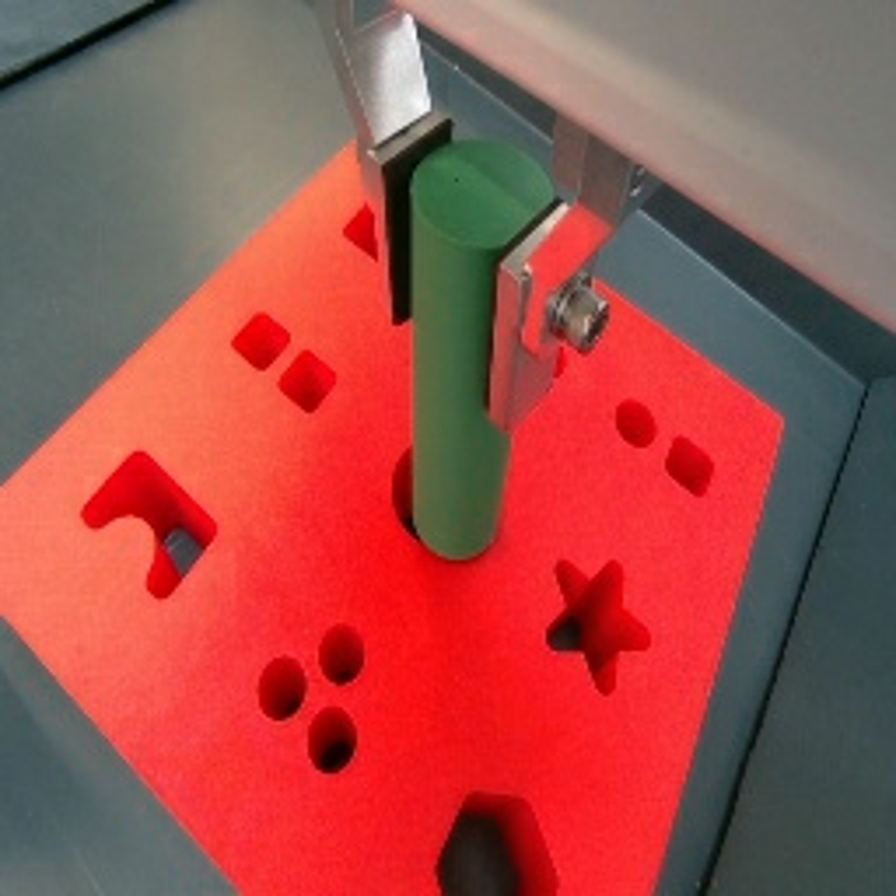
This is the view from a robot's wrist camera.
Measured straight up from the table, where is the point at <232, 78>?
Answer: It's 0.000 m up.
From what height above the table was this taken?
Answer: It's 0.229 m up.
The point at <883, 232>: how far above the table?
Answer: Its height is 0.196 m.
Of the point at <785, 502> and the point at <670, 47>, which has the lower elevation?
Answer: It's the point at <785, 502>.
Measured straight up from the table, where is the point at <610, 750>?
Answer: Its height is 0.050 m.
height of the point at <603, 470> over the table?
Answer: Its height is 0.049 m.
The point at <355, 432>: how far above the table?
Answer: It's 0.049 m up.
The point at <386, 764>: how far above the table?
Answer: Its height is 0.050 m.
